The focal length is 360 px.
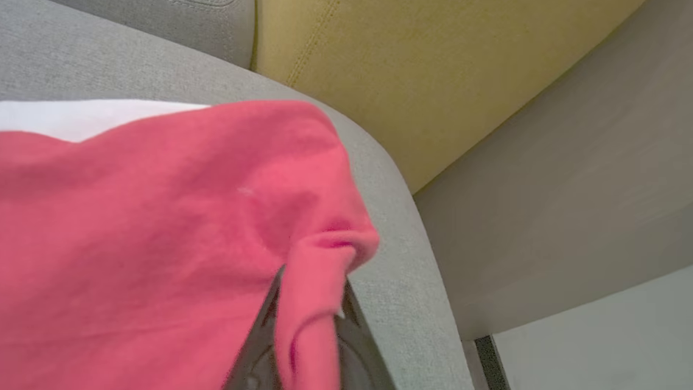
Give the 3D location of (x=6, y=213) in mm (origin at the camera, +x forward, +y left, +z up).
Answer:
(129, 135, -6)

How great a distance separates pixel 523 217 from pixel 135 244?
1.495 ft

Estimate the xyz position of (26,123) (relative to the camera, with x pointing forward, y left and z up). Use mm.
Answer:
(153, 146, 34)

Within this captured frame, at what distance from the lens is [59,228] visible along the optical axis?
0.436ft

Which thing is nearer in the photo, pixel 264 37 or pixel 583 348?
pixel 264 37

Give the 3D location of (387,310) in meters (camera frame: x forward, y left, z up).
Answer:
(0.224, -0.026, -0.072)

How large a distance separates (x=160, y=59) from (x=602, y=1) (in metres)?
0.404

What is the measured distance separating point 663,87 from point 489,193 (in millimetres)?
198

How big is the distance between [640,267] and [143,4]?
2.122 ft

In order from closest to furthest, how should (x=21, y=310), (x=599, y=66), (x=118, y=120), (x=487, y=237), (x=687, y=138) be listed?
(x=21, y=310)
(x=118, y=120)
(x=687, y=138)
(x=599, y=66)
(x=487, y=237)

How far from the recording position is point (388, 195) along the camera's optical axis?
12.57 inches

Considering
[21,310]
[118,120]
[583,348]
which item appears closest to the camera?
[21,310]

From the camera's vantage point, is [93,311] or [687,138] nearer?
[93,311]

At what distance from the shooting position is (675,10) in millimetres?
393

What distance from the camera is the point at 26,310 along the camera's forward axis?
0.114m

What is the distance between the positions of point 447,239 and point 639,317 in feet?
0.996

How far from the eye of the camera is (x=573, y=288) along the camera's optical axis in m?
0.535

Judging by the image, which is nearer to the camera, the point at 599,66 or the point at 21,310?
the point at 21,310

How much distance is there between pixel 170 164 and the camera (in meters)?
0.161

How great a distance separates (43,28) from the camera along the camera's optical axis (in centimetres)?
20.6

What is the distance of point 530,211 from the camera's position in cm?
47.3

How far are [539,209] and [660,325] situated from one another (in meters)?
0.275

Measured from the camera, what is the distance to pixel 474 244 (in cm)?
52.0
